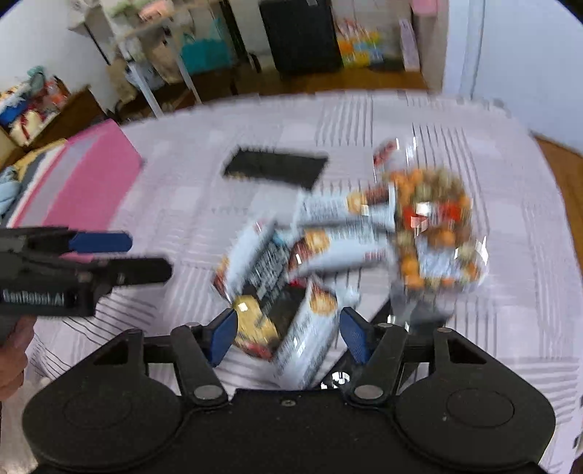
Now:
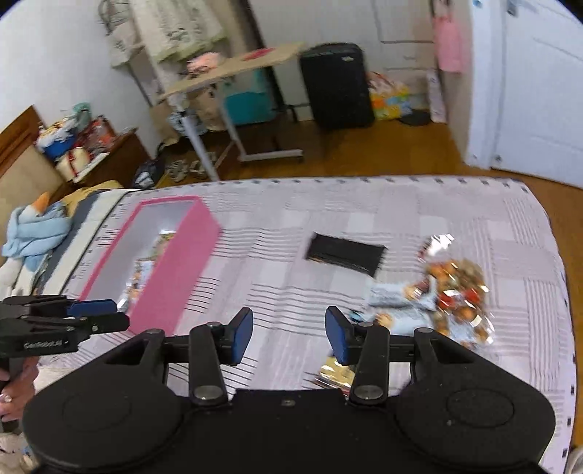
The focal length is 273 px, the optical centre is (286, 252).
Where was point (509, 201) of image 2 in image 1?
[491, 120]
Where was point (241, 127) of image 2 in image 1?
[197, 76]
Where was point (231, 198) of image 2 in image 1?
[160, 130]
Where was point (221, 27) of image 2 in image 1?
out of view
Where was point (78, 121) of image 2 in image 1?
[32, 84]
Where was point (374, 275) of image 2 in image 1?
[309, 189]
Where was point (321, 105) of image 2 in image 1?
[283, 50]
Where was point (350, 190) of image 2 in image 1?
[291, 105]
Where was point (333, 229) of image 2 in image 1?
[262, 144]
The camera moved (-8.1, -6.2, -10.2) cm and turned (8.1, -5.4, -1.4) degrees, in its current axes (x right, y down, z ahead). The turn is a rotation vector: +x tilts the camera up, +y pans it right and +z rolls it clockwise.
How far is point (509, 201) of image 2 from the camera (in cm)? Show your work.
Match in image 1: (491, 120)
Lens distortion: too large to triangulate
Depth by eye ≈ 41.8 cm
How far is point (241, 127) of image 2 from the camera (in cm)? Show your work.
Match in image 1: (197, 76)
Lens distortion: too large to triangulate
Depth by eye ≈ 155.9 cm
